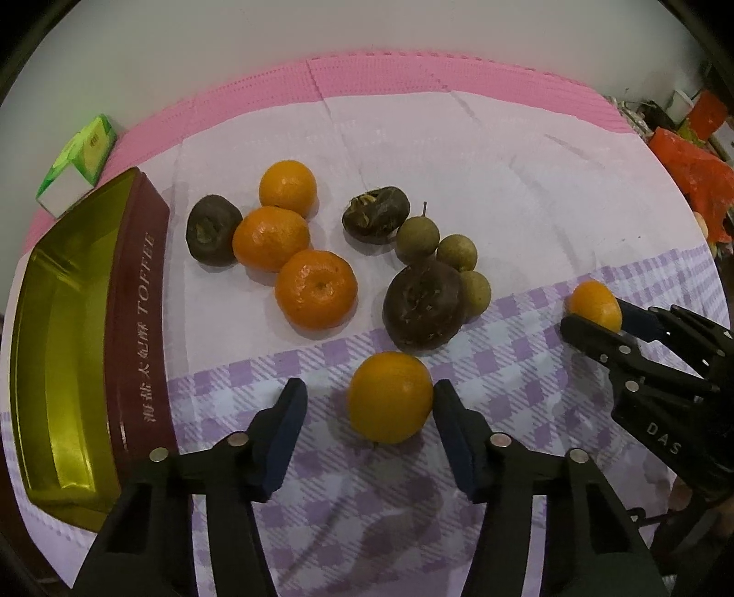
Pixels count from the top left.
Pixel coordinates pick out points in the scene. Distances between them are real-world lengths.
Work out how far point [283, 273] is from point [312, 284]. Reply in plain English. That's roughly 0.015 meters.
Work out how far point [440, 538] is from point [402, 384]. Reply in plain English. That's roughly 0.090 meters.
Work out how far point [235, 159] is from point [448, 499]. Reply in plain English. That's roughly 0.278 meters.
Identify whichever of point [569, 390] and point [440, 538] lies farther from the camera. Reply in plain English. That would be point [569, 390].
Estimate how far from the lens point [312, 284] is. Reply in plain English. Somewhere near 0.121 meters.
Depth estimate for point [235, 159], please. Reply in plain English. Close to 0.192 meters.
